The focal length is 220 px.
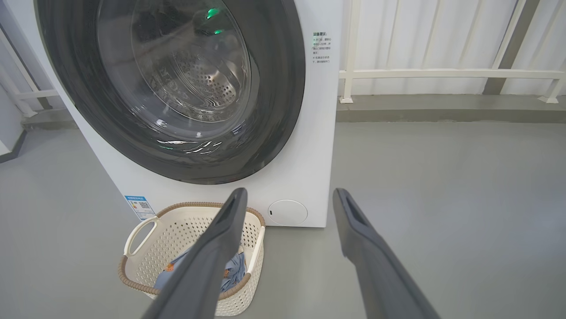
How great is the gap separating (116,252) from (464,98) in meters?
1.71

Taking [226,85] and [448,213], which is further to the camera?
[448,213]

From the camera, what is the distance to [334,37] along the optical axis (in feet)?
1.11

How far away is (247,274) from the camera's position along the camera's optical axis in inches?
15.29

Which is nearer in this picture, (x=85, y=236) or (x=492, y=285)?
(x=492, y=285)

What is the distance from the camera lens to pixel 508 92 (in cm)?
117.2

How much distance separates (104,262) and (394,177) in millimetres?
936

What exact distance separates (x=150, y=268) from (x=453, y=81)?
161.4 centimetres

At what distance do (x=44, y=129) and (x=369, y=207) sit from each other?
7.005ft

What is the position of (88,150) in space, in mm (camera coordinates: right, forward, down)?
(-1025, 1133, -38)

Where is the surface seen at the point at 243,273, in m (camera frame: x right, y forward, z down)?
(-0.085, 0.496, 0.263)

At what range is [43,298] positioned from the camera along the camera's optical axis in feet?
1.64

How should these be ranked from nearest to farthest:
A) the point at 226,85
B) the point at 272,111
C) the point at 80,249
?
the point at 272,111
the point at 226,85
the point at 80,249

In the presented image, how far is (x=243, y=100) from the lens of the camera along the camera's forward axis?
42.7cm

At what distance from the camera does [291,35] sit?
0.987ft

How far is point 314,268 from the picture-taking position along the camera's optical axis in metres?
0.53

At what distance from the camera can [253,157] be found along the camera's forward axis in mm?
429

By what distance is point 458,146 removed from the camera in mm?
910

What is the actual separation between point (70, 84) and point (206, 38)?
26.7 centimetres

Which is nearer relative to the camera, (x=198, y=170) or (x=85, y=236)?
(x=198, y=170)

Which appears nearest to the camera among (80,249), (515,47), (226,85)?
(226,85)

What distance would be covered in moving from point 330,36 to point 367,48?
938 millimetres

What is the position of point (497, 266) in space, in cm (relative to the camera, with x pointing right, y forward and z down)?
(51.3, 48.8, 25.6)
